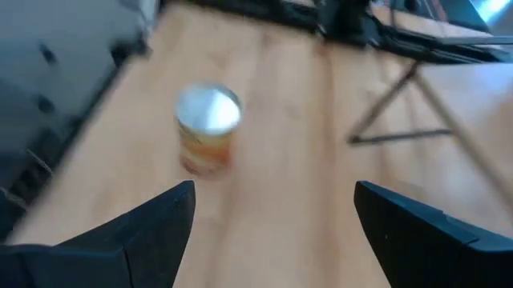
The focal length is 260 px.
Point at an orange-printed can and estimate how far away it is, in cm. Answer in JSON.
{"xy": [207, 108], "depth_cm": 25.9}
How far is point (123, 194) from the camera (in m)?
0.296
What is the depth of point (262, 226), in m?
0.303
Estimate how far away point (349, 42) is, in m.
0.524
